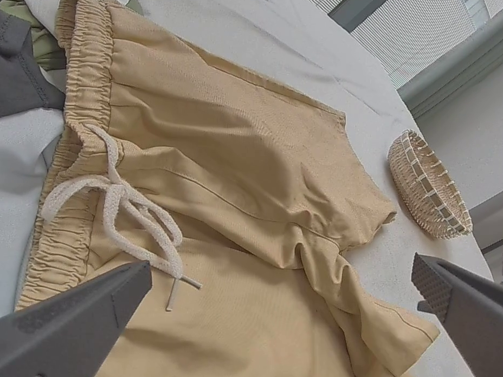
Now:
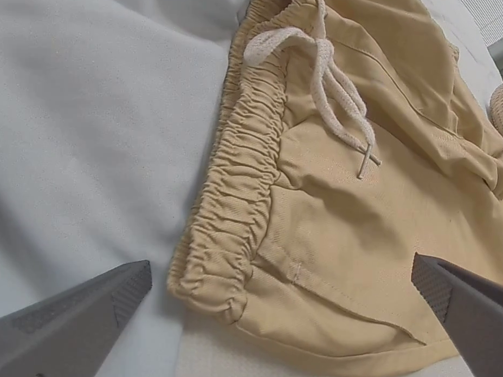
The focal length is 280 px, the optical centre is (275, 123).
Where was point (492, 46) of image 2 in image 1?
[404, 87]
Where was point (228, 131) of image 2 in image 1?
[27, 286]
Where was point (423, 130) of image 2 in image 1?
[254, 240]
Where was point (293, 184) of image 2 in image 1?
hidden
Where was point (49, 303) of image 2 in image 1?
on the gripper
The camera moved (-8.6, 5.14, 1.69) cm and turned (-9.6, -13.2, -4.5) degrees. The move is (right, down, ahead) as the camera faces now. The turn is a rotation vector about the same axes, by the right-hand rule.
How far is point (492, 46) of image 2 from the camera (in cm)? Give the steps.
Match in image 1: (404, 87)
Lens distortion: too large to triangulate
Depth by eye ~ 146.2 cm
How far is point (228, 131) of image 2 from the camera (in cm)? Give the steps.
Match in image 1: (27, 286)
Lens distortion: too large to triangulate
Depth by eye ~ 12.8 cm
